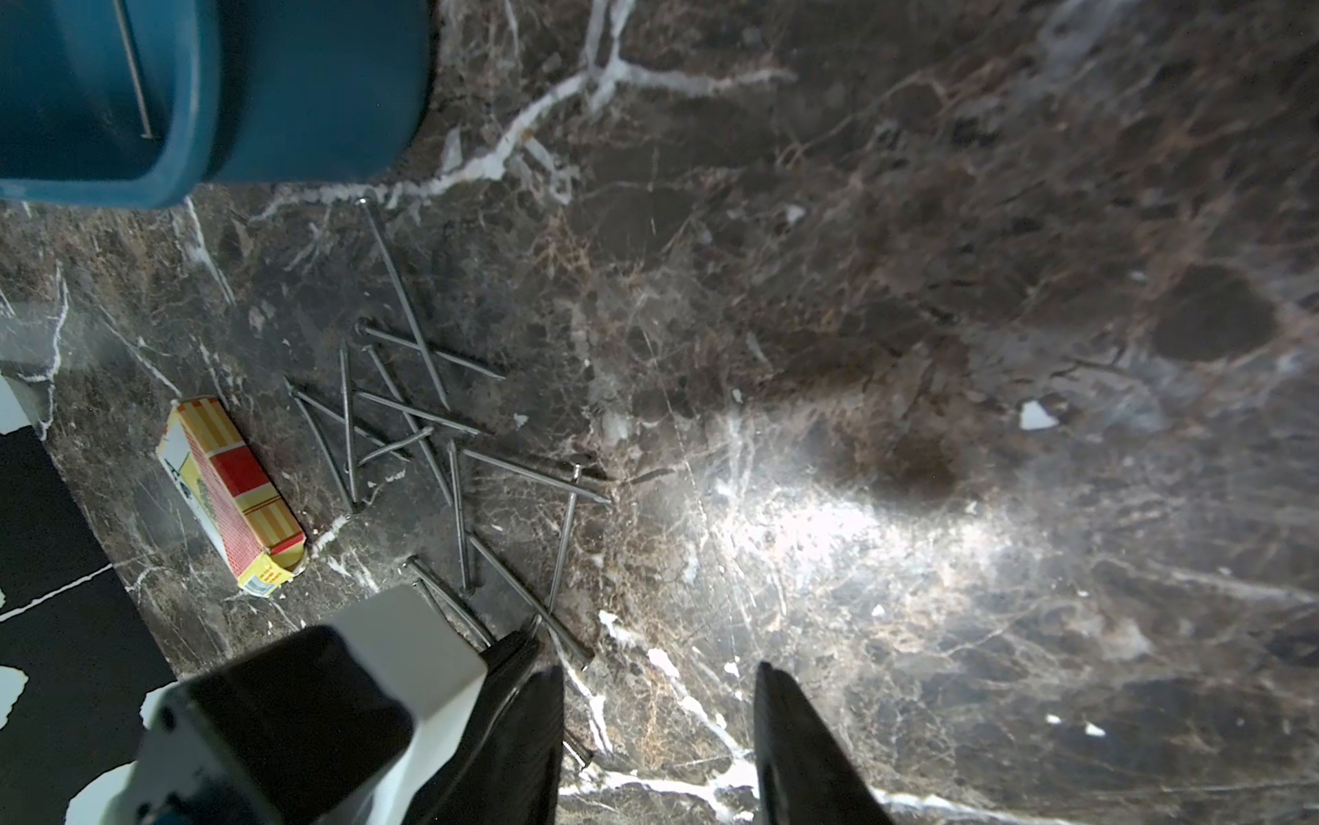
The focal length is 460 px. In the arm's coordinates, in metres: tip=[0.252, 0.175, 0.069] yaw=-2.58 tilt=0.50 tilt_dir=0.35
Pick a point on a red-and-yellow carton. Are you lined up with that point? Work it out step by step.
Red-and-yellow carton: at (229, 493)
Spot straight below the gripper: (745, 537)
Offset right in the image: about -0.281 m
Offset up in the image: about -0.043 m (measured in the arm's xy plane; from this camera angle, the point appears above the landing spot)
Image right, in the arm's axes = (cos(yaw), sin(yaw)) = (cos(-2.58), sin(-2.58)) = (-0.846, -0.533)
Image up, in the arm's axes = (-sin(yaw), cos(yaw)) = (0.533, -0.846)
Move = offset right * image right + offset up * image up = -0.281 * (-0.846, -0.533) + (-0.043) * (0.533, -0.846) = (0.215, 0.186) m
Target = tip + move = (0.252, 0.175) + (0.215, 0.186) = (0.467, 0.361) m
Distance to move = sqrt(0.215^2 + 0.186^2) = 0.284 m
Lined up (within 0.02 m)? 0.284 >= 0.02, so no
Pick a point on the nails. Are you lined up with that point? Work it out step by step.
Nails: at (414, 412)
Spot straight below the gripper: (745, 537)
Offset right in the image: about -0.136 m
Offset up in the image: about 0.018 m
Image right, in the arm's axes = (cos(yaw), sin(yaw)) = (cos(-2.58), sin(-2.58)) = (-0.846, -0.533)
Image up, in the arm's axes = (-sin(yaw), cos(yaw)) = (0.533, -0.846)
Move = offset right * image right + offset up * image up = -0.136 * (-0.846, -0.533) + 0.018 * (0.533, -0.846) = (0.125, 0.057) m
Target = tip + move = (0.252, 0.175) + (0.125, 0.057) = (0.377, 0.232) m
Distance to move = sqrt(0.125^2 + 0.057^2) = 0.137 m
Lined up (within 0.02 m)? 0.137 >= 0.02, so no
